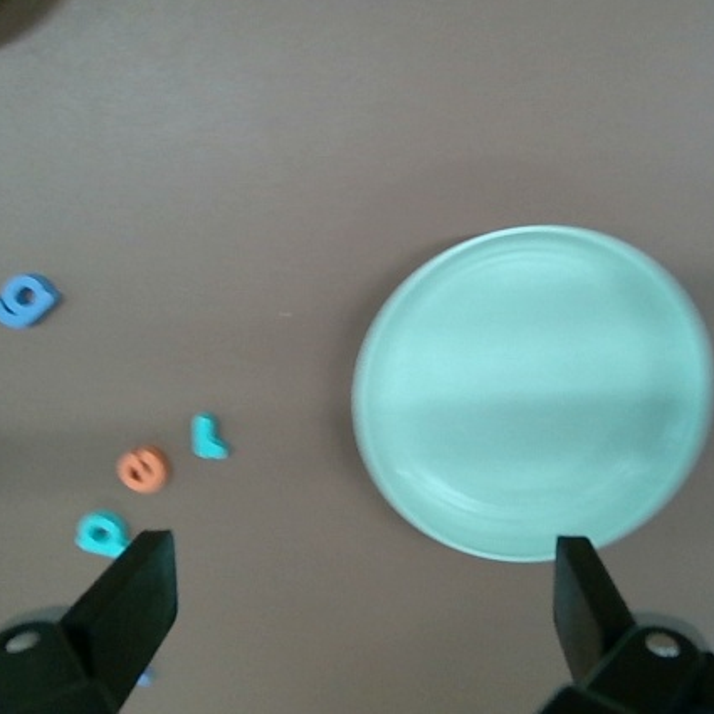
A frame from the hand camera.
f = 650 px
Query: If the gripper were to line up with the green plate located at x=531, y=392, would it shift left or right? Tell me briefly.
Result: Easy: right.
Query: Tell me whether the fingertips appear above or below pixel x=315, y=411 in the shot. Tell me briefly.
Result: In the shot, the fingertips are below pixel x=315, y=411.
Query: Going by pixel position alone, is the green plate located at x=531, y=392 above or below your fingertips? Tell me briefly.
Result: In the 2D image, the green plate located at x=531, y=392 is above the fingertips.
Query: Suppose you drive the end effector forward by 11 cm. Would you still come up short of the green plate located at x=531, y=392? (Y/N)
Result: Y.
